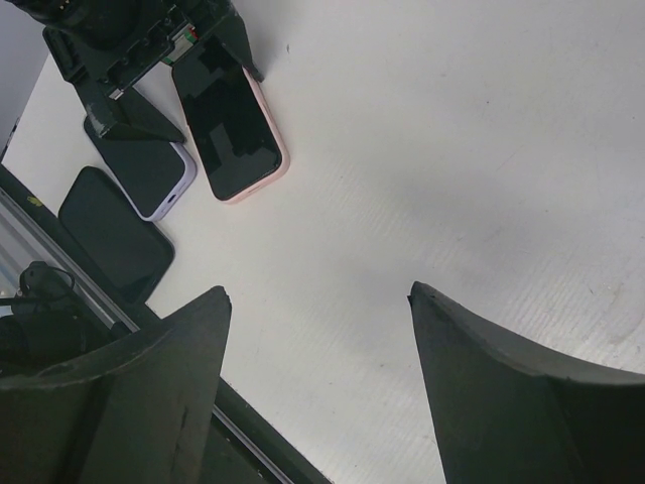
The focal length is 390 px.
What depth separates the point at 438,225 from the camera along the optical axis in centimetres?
28.3

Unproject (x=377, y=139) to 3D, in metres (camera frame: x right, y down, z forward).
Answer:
(0.041, -0.083, 0.302)

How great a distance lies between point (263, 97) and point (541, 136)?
0.220m

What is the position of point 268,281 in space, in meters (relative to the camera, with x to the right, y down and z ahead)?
(-0.046, 0.029, 0.332)

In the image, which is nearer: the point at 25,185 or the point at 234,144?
the point at 234,144

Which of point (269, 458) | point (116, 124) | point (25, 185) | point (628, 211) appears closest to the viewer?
point (628, 211)

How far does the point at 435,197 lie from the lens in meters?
0.284

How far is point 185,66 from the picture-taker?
1.180ft

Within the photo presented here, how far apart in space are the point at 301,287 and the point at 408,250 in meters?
0.091

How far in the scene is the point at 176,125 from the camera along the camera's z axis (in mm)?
375

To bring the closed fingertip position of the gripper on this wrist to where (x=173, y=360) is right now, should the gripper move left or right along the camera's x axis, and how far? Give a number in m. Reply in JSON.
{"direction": "left", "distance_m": 0.035}

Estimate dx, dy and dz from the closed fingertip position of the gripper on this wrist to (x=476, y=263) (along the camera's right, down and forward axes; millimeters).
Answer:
(107, -6, 123)

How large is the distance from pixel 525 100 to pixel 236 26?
8.13 inches

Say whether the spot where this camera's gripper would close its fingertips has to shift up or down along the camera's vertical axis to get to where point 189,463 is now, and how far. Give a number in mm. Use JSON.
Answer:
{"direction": "down", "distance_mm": 41}

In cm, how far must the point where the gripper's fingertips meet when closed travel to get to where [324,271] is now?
16.4

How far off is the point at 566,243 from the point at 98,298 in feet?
1.400

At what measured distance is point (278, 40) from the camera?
33.8cm

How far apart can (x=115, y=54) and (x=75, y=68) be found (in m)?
0.053

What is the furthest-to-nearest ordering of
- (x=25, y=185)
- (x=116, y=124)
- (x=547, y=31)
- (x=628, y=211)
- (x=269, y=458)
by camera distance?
(x=25, y=185), (x=269, y=458), (x=116, y=124), (x=547, y=31), (x=628, y=211)

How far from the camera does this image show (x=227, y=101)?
34.1 cm

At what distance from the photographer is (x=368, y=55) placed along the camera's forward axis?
308 mm

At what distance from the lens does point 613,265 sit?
24.3 cm

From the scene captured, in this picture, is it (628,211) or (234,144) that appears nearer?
(628,211)

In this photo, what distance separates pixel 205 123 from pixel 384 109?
16.0cm

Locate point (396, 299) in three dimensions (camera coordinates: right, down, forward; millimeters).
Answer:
(54, 39, 291)

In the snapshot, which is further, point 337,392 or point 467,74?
point 337,392

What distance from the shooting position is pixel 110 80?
27.1 centimetres
